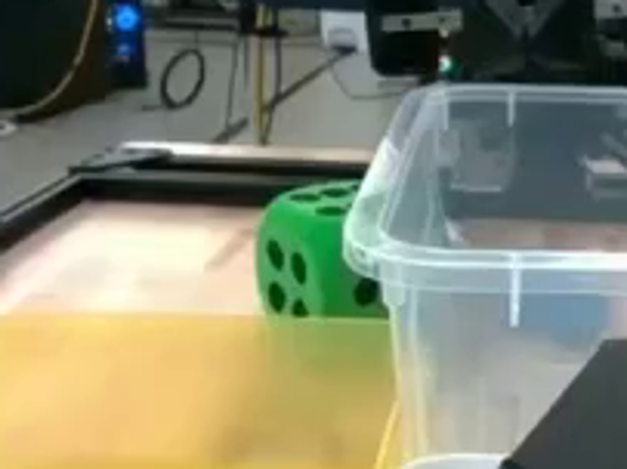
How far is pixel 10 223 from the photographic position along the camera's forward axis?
760 millimetres

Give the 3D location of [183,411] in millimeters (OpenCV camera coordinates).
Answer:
(-53, 79, 473)

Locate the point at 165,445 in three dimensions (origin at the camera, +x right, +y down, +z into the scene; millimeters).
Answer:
(-62, 94, 478)

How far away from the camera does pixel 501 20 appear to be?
20.70 inches

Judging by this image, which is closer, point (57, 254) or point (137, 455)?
point (137, 455)

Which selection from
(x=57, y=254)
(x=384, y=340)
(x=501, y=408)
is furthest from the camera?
(x=57, y=254)

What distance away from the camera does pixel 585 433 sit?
0.255 feet

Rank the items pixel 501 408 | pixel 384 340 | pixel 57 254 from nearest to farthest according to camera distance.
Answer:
1. pixel 501 408
2. pixel 384 340
3. pixel 57 254

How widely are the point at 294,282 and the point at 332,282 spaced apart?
0.029 meters

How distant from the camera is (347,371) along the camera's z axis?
45.5 centimetres

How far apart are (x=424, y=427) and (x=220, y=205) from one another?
537mm

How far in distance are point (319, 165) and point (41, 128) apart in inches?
159.99

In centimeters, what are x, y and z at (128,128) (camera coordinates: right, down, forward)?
(-78.2, -47.8, 476.5)

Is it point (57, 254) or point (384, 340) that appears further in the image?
point (57, 254)

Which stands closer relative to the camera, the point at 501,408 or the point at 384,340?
the point at 501,408

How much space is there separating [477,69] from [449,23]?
0.038 m

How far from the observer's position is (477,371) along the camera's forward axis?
29.4 cm

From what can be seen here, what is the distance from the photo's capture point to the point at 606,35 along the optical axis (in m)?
0.558

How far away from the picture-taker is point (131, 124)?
4.822 metres

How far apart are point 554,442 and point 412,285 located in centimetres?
21.0

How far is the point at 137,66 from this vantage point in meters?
5.448

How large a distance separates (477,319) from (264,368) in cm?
19.0

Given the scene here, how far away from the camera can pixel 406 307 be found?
0.290 metres
